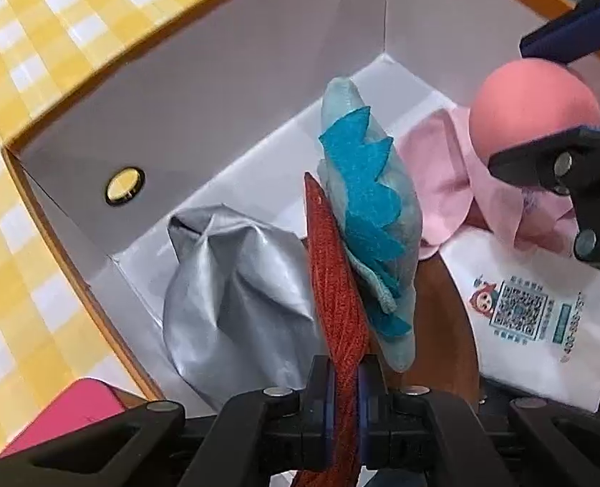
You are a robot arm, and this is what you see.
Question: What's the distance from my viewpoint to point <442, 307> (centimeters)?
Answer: Approximately 22.8cm

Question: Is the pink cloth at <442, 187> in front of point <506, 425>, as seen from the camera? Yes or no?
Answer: No

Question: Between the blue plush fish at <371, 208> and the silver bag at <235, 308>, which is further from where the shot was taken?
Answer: The silver bag

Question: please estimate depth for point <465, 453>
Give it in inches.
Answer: Approximately 3.0in

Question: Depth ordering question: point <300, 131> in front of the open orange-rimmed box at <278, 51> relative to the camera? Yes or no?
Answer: No

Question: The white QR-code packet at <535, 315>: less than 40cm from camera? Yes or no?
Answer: Yes

